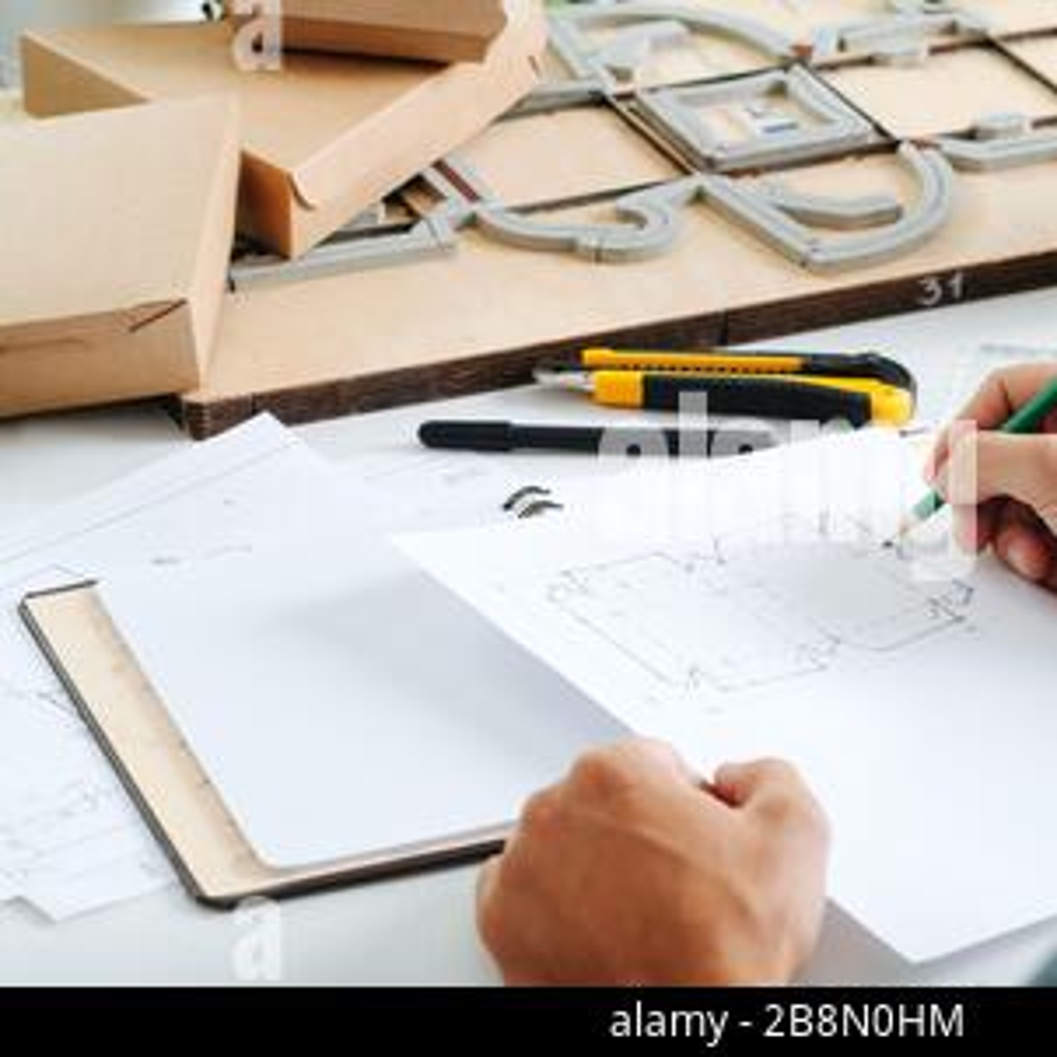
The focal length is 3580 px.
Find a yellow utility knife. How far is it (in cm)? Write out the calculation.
Position in the image: (747, 383)
Opposite edges: (537, 372), (915, 393)
Apparent size = sqrt((915 - 537)^2 + (393 - 372)^2) = 379 px
Real size ≈ 16.7 cm
Depth = focal length * real size / apparent size = 3580 * 16.7 / 379 = 157.7 cm
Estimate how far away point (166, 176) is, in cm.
160.5
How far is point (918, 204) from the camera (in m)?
1.729
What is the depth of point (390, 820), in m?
1.305
